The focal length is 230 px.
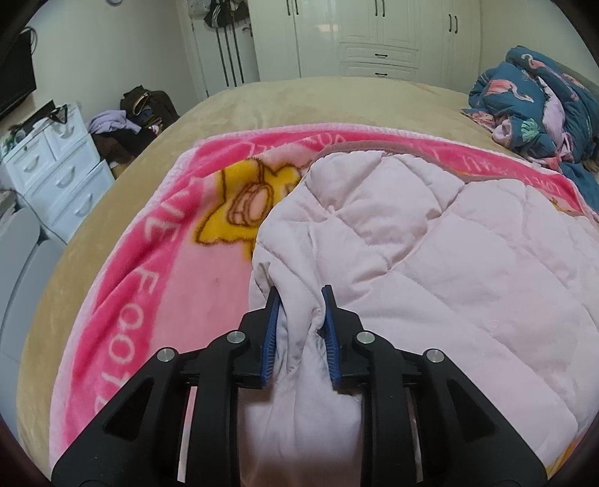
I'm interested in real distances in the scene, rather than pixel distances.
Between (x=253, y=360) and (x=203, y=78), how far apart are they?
3.30 m

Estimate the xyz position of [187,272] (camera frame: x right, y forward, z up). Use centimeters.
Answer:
(-12.6, 23.7, -3.8)

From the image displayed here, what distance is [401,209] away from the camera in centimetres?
14.6

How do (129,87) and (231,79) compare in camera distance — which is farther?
(231,79)

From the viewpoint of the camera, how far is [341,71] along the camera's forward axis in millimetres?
1777

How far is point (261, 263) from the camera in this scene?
128mm

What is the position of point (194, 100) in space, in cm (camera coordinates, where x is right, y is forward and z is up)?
(-138.3, 243.2, 183.0)

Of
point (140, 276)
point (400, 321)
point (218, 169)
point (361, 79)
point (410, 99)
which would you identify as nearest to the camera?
point (400, 321)

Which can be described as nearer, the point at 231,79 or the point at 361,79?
the point at 361,79

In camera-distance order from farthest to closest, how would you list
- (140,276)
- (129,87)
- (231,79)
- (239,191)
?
(231,79)
(129,87)
(239,191)
(140,276)

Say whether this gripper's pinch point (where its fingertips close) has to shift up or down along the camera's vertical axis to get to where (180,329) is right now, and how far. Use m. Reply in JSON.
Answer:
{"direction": "down", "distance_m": 0.054}

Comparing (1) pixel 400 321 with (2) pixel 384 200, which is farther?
(2) pixel 384 200

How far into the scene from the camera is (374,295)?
11.9 cm

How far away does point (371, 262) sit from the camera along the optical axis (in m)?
0.13

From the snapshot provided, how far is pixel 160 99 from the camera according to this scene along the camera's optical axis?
4.467ft

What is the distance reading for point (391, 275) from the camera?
12.6cm

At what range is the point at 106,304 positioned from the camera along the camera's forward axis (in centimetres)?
19.6

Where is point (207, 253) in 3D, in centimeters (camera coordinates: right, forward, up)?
(-10.6, 25.3, -1.7)

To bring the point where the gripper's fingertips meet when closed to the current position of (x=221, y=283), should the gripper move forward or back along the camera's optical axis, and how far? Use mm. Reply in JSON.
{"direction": "forward", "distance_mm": 96}

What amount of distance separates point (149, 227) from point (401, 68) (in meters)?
2.50

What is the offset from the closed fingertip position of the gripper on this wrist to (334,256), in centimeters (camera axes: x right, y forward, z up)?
(2.1, 0.6, 2.4)

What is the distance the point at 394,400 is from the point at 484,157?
0.56 meters

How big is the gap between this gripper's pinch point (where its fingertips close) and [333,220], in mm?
60

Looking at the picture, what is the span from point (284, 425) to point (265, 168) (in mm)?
326

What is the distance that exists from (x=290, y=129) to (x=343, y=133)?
0.12 metres

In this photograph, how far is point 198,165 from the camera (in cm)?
38.4

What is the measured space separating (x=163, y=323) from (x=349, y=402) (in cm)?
20.5
